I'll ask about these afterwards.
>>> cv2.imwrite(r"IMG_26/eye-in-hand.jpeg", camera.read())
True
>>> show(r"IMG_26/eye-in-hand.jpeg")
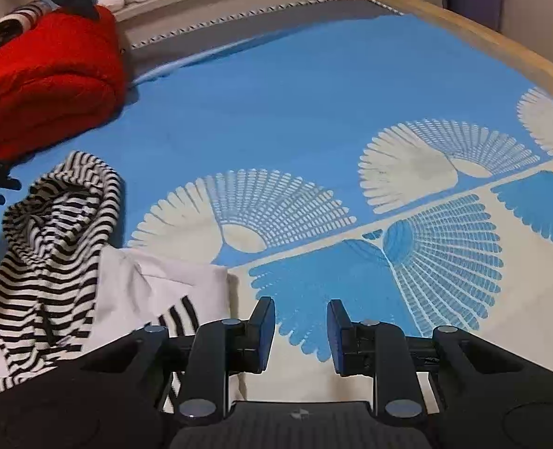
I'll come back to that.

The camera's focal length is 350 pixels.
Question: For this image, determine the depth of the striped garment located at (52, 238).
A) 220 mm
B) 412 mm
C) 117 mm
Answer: B)

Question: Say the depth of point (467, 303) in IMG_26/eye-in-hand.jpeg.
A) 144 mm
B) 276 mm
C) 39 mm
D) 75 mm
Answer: B)

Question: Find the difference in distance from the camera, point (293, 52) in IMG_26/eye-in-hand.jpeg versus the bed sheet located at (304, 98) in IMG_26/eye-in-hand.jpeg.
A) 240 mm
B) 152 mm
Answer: B)

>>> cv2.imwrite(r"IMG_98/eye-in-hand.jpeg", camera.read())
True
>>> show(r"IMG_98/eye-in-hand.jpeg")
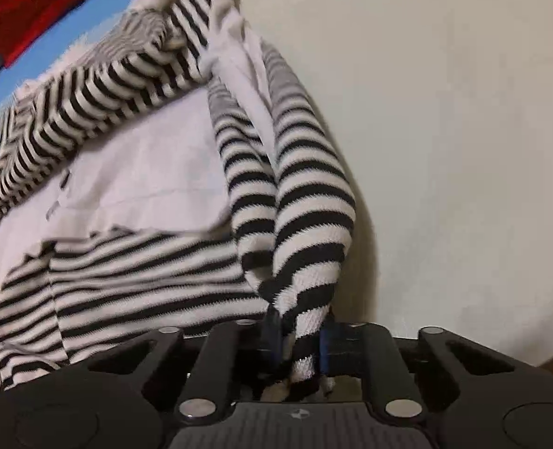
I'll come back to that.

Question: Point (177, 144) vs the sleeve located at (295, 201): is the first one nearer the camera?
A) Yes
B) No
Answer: B)

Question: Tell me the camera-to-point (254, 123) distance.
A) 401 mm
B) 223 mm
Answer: B)

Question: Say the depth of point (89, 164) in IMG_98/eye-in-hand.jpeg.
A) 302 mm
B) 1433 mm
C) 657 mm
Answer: A)

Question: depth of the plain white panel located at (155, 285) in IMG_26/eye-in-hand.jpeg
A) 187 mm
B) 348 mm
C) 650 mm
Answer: B)

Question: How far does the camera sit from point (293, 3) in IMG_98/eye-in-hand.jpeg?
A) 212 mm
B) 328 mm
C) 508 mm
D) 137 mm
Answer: B)

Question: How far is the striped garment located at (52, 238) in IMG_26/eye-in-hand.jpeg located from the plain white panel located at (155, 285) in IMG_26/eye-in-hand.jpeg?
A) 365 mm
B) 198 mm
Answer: B)

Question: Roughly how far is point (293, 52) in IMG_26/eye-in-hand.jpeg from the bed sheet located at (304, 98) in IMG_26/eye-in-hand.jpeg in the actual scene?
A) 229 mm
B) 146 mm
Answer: A)

